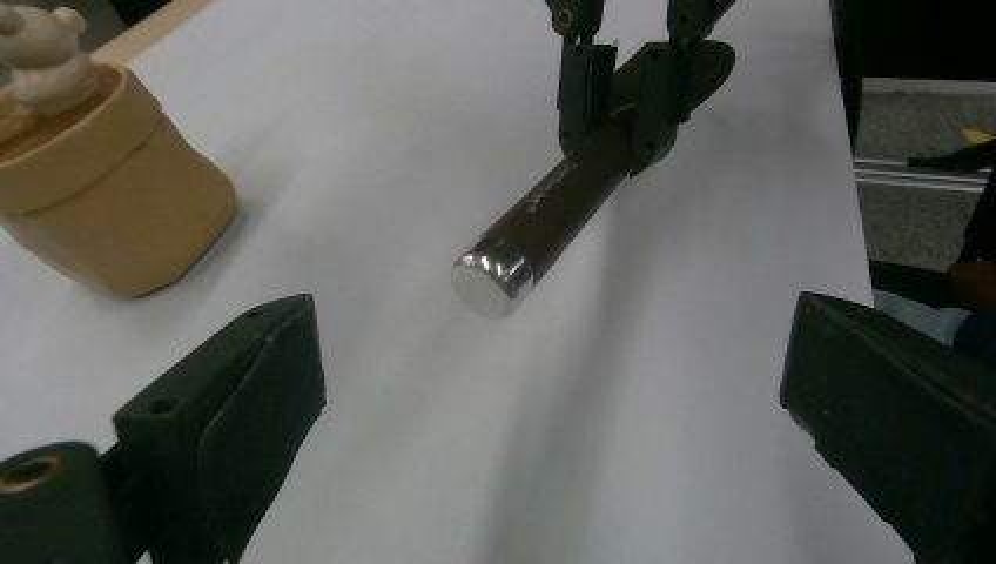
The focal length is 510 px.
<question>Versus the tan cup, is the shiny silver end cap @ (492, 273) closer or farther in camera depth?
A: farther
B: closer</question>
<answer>B</answer>
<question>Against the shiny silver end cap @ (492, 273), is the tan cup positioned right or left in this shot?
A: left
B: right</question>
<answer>A</answer>
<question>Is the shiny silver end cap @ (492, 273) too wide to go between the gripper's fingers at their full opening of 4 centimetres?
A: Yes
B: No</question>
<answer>B</answer>
